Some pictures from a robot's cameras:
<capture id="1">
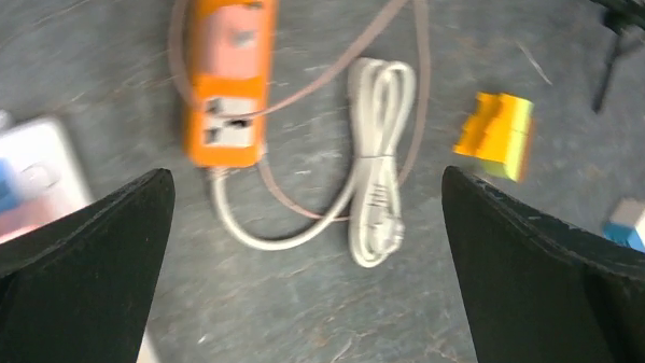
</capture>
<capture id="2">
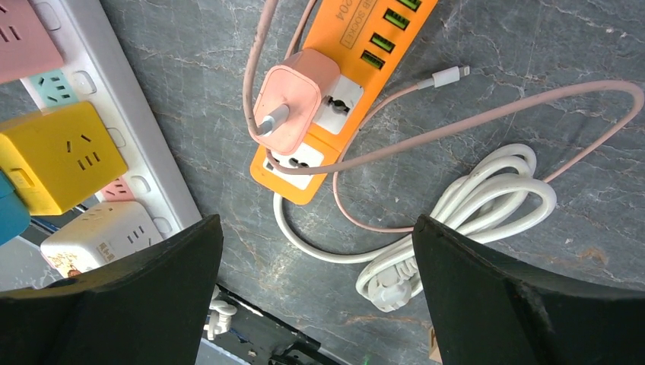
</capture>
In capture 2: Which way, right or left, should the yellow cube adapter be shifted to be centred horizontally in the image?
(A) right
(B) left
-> (A) right
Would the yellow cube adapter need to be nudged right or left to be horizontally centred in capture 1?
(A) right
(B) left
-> (B) left
